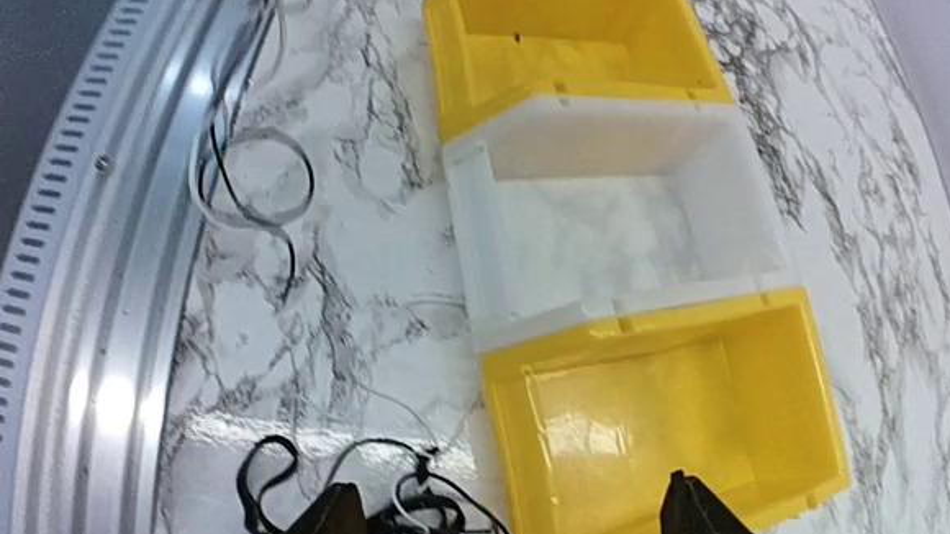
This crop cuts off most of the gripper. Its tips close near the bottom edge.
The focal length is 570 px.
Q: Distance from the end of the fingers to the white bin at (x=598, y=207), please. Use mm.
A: 284 mm
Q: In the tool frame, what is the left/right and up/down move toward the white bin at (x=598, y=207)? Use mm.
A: right: 57 mm; down: 60 mm
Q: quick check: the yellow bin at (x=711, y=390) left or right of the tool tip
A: right
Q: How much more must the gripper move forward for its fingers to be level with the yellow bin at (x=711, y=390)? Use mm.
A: 191 mm
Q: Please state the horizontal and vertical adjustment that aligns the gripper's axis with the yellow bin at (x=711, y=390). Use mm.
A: right: 127 mm; down: 151 mm
